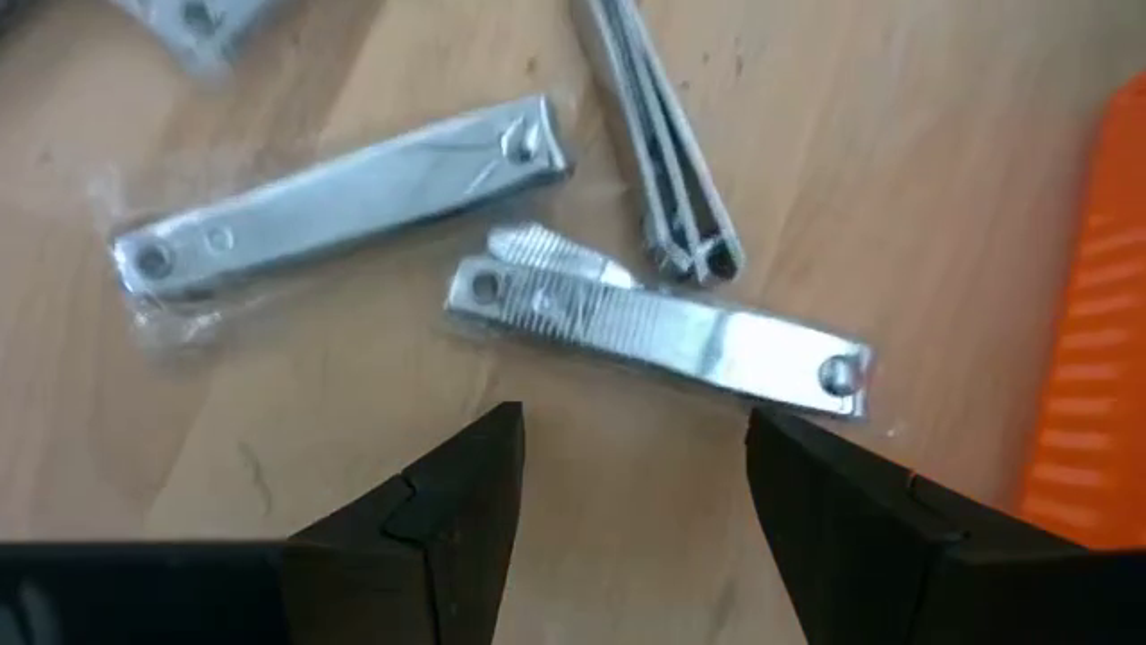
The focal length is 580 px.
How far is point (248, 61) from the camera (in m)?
0.112
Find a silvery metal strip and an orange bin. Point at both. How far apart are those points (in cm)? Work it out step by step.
Silvery metal strip: at (484, 154), depth ~ 10.7 cm
Orange bin: at (1084, 475), depth ~ 10.5 cm
Gap in the image plane ~ 12.4 cm
Depth gap = 10.7 - 10.5 = 0.2 cm
Straight-line distance = sqrt(gap in the image plane**2 + depth gap**2) = sqrt(12.4**2 + 0.2**2) = 12.4 cm
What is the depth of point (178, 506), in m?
0.103
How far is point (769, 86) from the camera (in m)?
0.127
